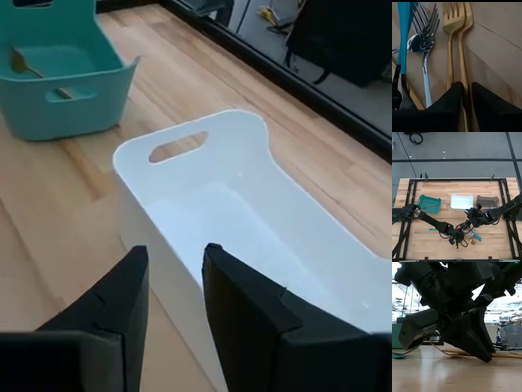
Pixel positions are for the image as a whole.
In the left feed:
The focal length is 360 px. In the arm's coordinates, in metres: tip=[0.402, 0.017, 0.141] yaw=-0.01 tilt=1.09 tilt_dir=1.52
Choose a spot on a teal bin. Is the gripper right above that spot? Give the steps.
Teal bin: at (50, 65)
Spot straight below the gripper: (142, 387)
Error right in the picture ≈ -0.121 m
Error up in the picture ≈ 0.361 m
Picture right, in the arm's axes = (cos(yaw), sin(yaw)) = (cos(-0.01), sin(-0.01)) = (1.000, -0.010)
Picture up, in the arm's axes = (-sin(yaw), cos(yaw)) = (0.010, 1.000)
Move = error right × picture right + error up × picture up = -0.121 × (1.000, -0.010) + 0.361 × (0.010, 1.000) = (-0.117, 0.362) m
Target = tip + move = (0.402, 0.017) + (-0.117, 0.362) = (0.285, 0.379) m
Length of the move = √((-0.117)² + 0.362²) = 0.380 m
Lined up (within 0.02 m)? 0.380 ≥ 0.02, so no
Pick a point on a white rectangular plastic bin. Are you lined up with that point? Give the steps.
White rectangular plastic bin: at (291, 250)
Spot straight below the gripper: (142, 387)
Error right in the picture ≈ 0.126 m
Error up in the picture ≈ 0.108 m
Picture right, in the arm's axes = (cos(yaw), sin(yaw)) = (cos(-0.01), sin(-0.01)) = (1.000, -0.010)
Picture up, in the arm's axes = (-sin(yaw), cos(yaw)) = (0.010, 1.000)
Move = error right × picture right + error up × picture up = 0.126 × (1.000, -0.010) + 0.108 × (0.010, 1.000) = (0.127, 0.107) m
Target = tip + move = (0.402, 0.017) + (0.127, 0.107) = (0.529, 0.124) m
Length of the move = √(0.127² + 0.107²) = 0.166 m
Lined up (within 0.02 m)? 0.166 ≥ 0.02, so no
